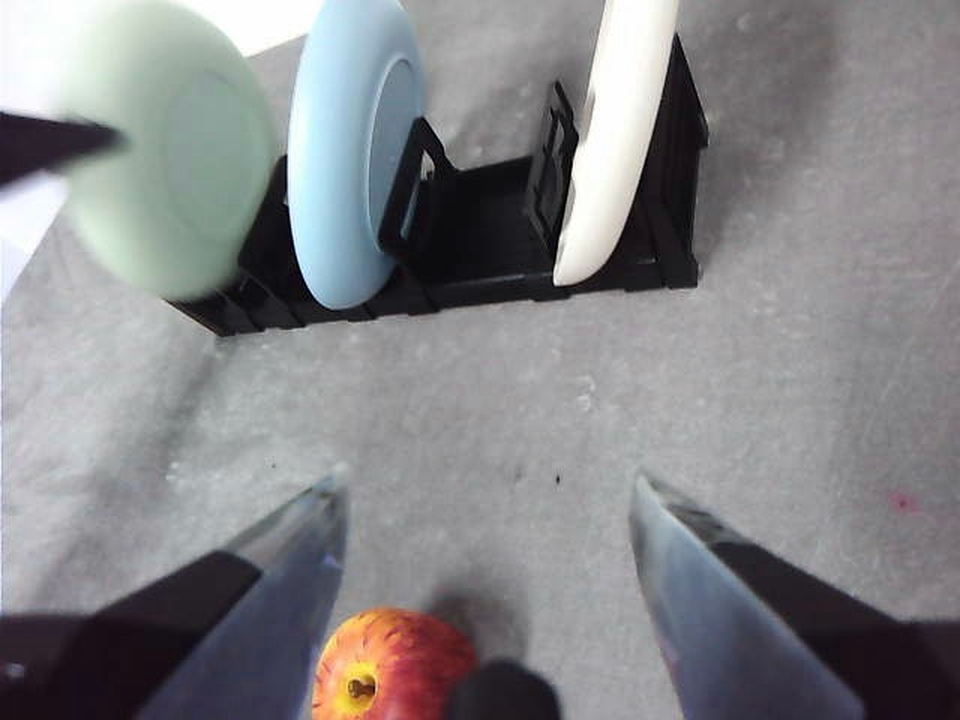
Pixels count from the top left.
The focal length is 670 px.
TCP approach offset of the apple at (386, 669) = 10.6 centimeters
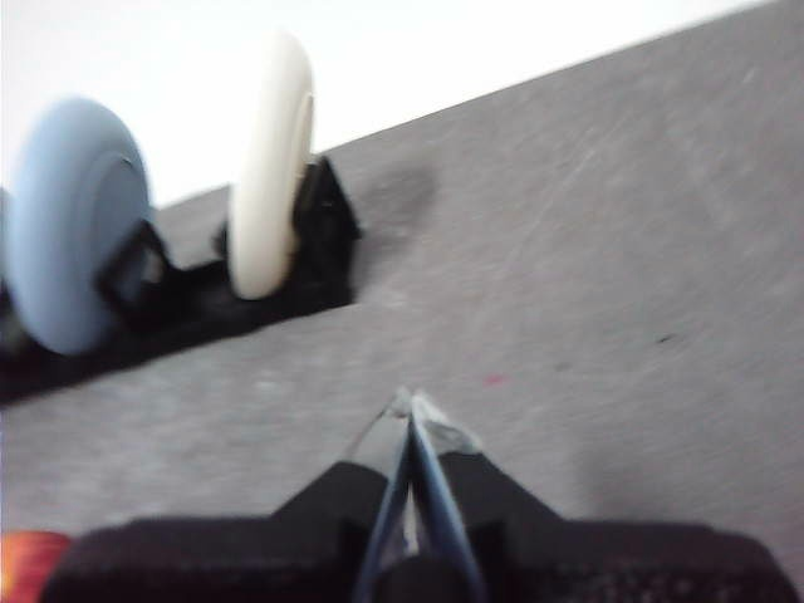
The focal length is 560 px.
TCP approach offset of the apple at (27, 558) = 5.9 centimeters
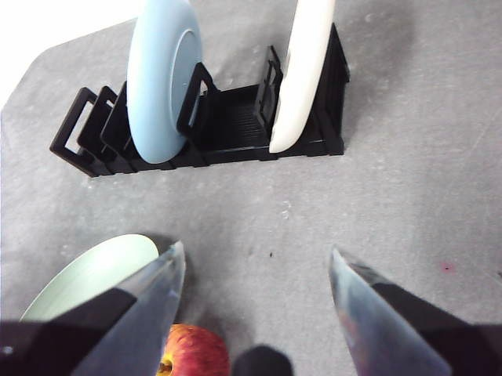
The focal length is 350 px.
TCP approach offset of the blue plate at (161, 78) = 23.6 centimeters
